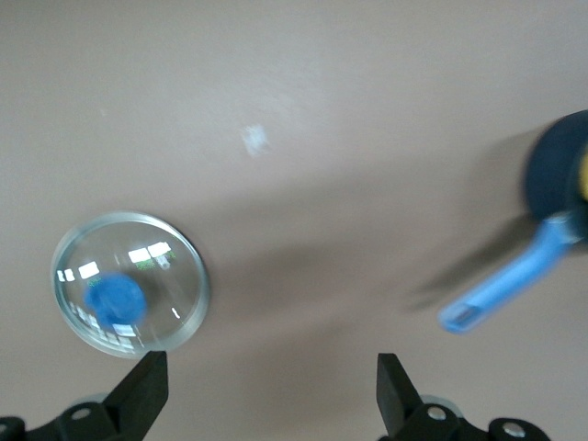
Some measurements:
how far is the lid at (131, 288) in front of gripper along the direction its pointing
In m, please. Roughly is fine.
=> ~0.20 m
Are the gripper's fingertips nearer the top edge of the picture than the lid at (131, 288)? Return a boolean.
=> False
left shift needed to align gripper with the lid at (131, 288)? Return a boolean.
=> True
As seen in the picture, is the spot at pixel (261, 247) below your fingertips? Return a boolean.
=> False
